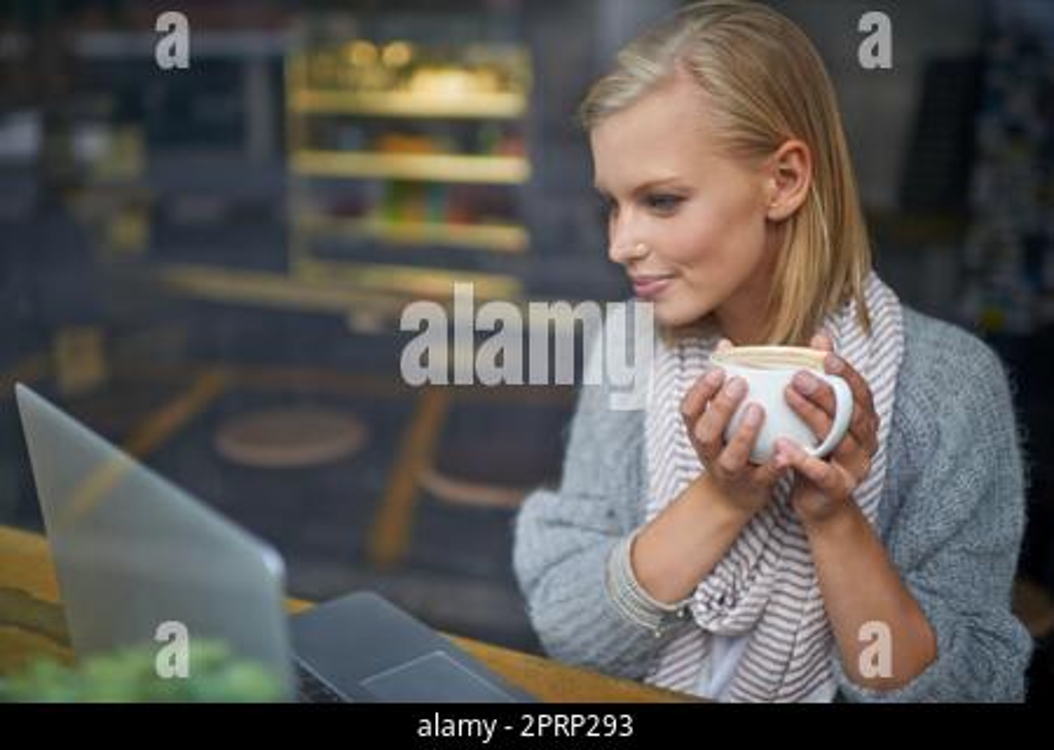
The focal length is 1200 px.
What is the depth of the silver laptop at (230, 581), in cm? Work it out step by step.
Endpoints: (16, 394), (531, 701)
Actual size ~ 34.5 cm
Apparent size = sqrt((531 - 16)**2 + (701 - 394)**2) = 600 px
Depth = focal length * actual size / apparent size = 1200 * 34.5 / 600 = 69.0 cm
